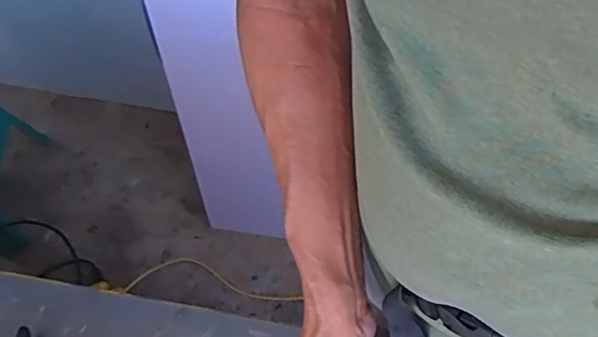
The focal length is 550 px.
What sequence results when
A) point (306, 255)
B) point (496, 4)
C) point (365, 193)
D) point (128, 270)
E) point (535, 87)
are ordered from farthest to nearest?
1. point (128, 270)
2. point (306, 255)
3. point (365, 193)
4. point (535, 87)
5. point (496, 4)

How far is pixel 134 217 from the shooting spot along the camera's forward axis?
154.0 centimetres

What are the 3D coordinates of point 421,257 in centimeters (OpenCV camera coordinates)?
(7.0, 5.0, 30.2)

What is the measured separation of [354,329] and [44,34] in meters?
1.566

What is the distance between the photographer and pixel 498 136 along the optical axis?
262mm

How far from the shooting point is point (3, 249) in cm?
150.1

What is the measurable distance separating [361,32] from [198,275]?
3.945ft

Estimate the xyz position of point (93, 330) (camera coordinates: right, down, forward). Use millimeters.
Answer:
(-185, 154, 557)

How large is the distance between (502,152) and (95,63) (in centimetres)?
165.6

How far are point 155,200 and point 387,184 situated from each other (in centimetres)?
131.2

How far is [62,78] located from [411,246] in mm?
1663

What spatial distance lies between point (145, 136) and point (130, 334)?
1216 millimetres

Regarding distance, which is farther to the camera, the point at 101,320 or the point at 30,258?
the point at 30,258

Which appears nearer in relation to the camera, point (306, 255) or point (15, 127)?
point (306, 255)

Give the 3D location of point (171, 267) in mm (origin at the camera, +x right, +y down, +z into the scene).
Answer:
(-299, 251, 1447)

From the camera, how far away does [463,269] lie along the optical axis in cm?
28.6

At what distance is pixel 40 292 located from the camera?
59.3 cm

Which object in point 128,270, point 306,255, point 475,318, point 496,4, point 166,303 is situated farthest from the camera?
point 128,270

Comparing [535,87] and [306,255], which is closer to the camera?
[535,87]

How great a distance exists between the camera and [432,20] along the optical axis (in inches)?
10.38

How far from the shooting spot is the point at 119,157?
168.3 cm

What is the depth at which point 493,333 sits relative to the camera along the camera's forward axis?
0.971ft

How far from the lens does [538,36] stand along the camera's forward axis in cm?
21.7
